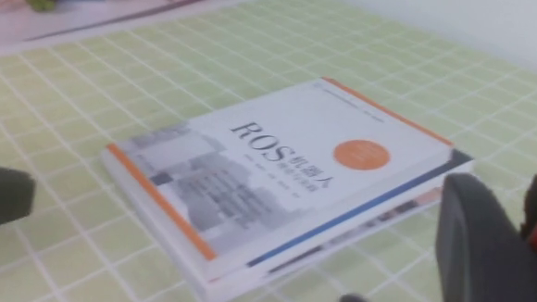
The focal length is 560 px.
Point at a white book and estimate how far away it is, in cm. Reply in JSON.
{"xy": [256, 181], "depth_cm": 46.8}
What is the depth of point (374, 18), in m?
0.98
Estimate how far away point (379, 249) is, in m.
0.45
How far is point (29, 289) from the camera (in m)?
0.41
